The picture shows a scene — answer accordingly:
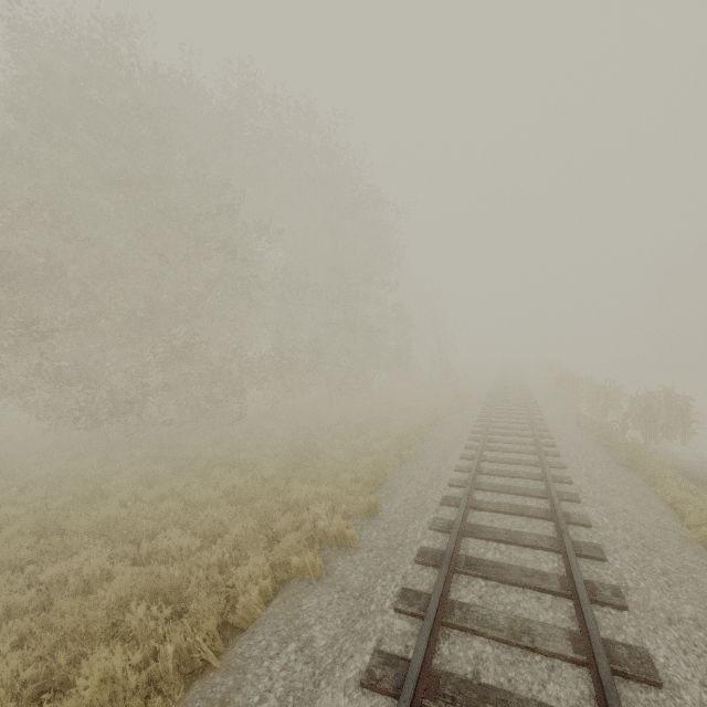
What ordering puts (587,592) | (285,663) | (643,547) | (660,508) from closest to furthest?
(285,663), (587,592), (643,547), (660,508)

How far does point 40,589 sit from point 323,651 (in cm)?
526

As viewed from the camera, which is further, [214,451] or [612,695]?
[214,451]

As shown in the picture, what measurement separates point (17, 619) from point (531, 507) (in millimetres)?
7914

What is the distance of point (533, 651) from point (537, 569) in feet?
4.88

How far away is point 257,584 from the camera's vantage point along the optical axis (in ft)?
17.3

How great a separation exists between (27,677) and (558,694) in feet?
17.5

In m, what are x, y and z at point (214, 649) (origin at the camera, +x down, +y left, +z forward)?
(3.54, 1.66, 4.23)

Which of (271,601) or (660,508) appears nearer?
(271,601)

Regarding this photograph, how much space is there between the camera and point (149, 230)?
12.3 m

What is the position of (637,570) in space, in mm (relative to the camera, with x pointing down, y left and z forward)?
(2974, -3898, 4844)

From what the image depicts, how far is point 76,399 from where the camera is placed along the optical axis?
42.3 feet

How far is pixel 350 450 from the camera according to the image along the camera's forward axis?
1282cm

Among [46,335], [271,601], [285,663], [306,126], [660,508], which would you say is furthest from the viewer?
[306,126]

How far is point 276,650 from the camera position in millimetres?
3852

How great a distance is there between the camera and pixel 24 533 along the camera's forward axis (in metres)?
6.78

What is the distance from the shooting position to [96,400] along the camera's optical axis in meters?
12.0

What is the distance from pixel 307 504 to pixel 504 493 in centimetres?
439

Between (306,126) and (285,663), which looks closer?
(285,663)

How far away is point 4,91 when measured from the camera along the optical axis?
1220cm

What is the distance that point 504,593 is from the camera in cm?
439
